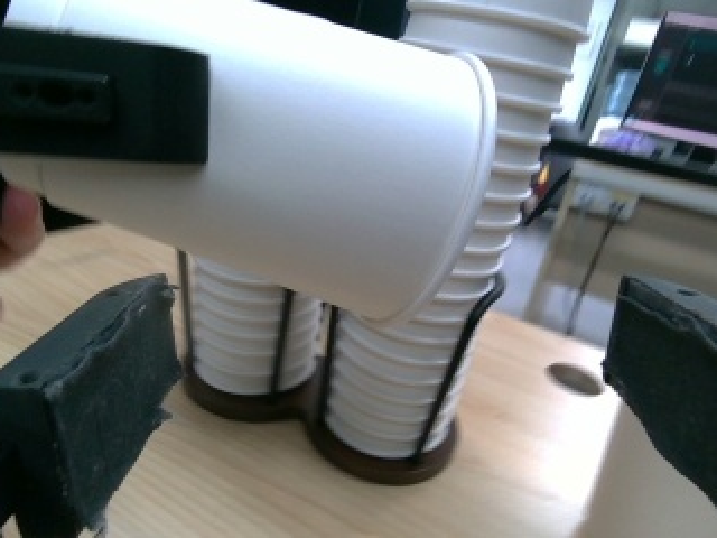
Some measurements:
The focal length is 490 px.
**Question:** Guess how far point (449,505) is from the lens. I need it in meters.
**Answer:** 0.290 meters

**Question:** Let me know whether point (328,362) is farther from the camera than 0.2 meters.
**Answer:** Yes

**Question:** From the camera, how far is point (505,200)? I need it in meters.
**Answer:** 0.235 meters

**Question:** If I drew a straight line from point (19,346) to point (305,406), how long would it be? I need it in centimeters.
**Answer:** 22.0 centimeters

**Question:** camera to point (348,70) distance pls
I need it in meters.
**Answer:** 0.100 meters

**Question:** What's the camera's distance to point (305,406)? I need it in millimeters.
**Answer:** 330 millimeters

